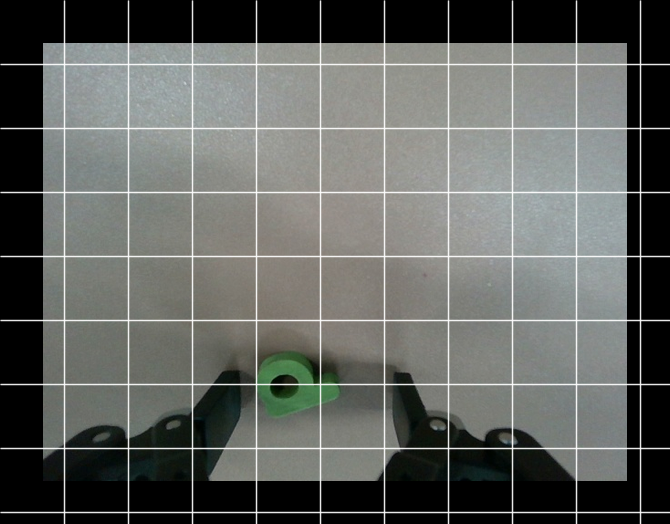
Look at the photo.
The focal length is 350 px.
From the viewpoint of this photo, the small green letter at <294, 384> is 150 mm away.
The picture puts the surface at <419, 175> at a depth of 139 mm.
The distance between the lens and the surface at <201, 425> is 118 mm.
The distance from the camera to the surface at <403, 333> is 151 mm.
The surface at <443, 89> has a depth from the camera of 134 mm.
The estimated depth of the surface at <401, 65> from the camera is 132 mm.
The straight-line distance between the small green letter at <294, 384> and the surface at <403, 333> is 51 mm.
